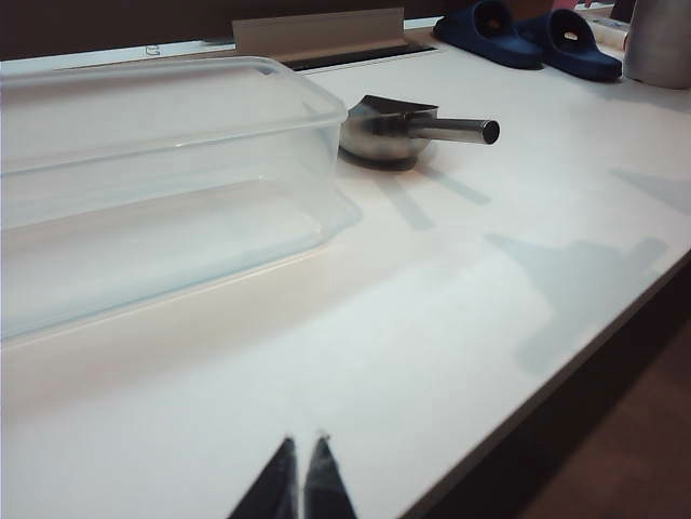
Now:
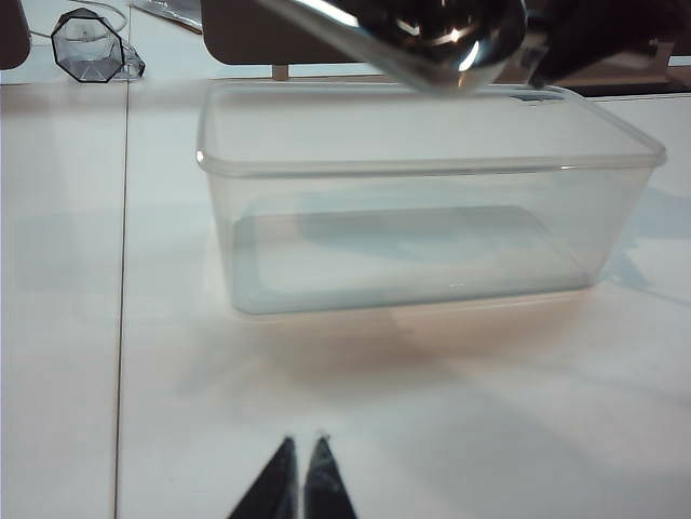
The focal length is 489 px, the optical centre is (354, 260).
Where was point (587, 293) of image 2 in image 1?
[325, 248]
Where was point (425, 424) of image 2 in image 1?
[153, 420]
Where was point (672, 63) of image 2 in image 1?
[406, 26]
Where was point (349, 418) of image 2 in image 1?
[63, 441]
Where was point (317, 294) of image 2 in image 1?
[25, 316]
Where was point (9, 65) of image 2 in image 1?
out of view
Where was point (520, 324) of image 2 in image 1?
[260, 293]
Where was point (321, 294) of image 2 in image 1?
[29, 315]
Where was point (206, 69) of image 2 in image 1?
out of view
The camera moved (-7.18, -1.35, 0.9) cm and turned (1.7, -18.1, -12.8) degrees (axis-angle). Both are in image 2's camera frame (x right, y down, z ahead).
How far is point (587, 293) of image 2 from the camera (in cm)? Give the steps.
Same point in image 1: (325, 248)
Lens distortion: small
With the camera's turn undone = (325, 248) rotated by (-1.7, 18.1, 12.8) degrees = (483, 274)
Parallax in x = 483 - 587 = -104 px
Pixels from centre = 483 - 354 = 129 px
Depth = (focal length * move right - pixels from centre * move ahead) / parallax = (489 * (-7.18) - 129 * 0.9) / (-104) = (-3511.02 - 116.1) / (-104) = -3627.12 / (-104) = 34.9 cm
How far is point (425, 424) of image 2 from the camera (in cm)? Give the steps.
Same point in image 1: (153, 420)
Lens distortion: small
With the camera's turn undone = (153, 420) rotated by (-1.7, 18.1, 12.8) degrees = (287, 394)
Parallax in x = 287 - 425 = -138 px
Pixels from centre = 287 - 354 = -67 px
Depth = (focal length * move right - pixels from centre * move ahead) / parallax = (489 * (-7.18) - (-67) * 0.9) / (-138) = (-3511.02 - (-60.3)) / (-138) = -3450.72 / (-138) = 25.0 cm
